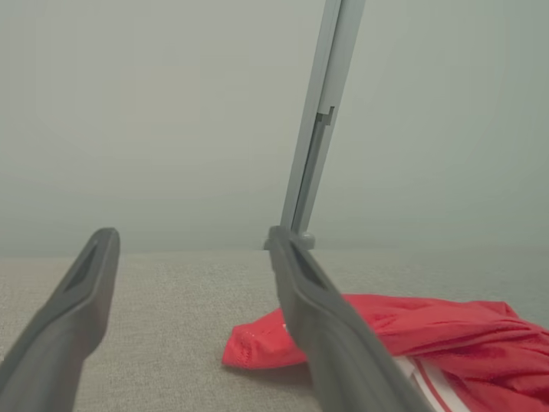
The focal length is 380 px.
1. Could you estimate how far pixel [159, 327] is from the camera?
approximately 29.1 cm
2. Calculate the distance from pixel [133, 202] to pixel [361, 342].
approximately 62.5 cm
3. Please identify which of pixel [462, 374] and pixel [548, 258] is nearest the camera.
pixel [462, 374]
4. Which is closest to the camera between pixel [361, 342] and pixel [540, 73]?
pixel [361, 342]
